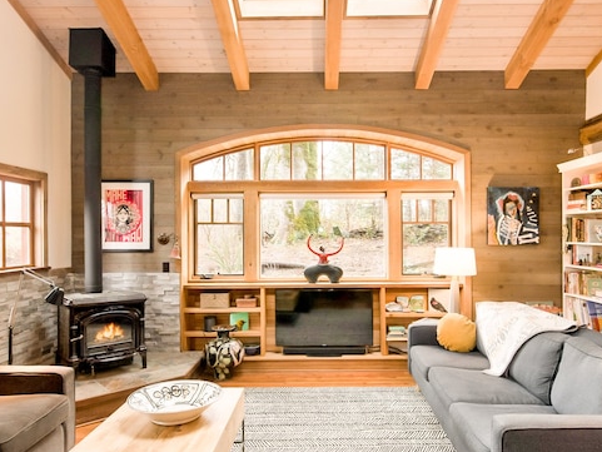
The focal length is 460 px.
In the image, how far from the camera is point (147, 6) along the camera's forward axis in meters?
4.04

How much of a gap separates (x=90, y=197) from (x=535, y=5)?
432cm

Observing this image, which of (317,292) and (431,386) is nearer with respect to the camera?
(431,386)

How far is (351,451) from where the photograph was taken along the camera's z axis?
297 centimetres

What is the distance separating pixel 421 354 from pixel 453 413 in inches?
42.0

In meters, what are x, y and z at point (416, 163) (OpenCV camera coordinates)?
(1.30, -0.70, 5.08)

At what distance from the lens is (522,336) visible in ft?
9.78

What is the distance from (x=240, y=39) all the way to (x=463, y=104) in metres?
2.34

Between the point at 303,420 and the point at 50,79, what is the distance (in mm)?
3944

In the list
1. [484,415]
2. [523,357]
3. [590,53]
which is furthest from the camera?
[590,53]

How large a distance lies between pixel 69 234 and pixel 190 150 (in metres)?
1.50

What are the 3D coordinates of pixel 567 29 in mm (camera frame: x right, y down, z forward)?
(2462, -1814, 4091)

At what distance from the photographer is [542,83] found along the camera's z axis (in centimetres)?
464

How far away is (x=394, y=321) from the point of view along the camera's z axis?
497 centimetres

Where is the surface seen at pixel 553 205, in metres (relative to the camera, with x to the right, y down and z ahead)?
(2.64, -0.21, 4.65)

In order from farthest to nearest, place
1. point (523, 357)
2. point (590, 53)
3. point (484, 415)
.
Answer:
point (590, 53), point (523, 357), point (484, 415)

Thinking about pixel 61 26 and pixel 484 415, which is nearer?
pixel 484 415

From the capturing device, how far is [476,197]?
15.4 ft

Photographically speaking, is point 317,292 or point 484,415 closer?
point 484,415

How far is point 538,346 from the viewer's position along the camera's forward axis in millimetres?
2788

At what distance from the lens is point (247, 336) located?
494 cm

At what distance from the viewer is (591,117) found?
4499mm

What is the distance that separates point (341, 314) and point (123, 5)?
139 inches
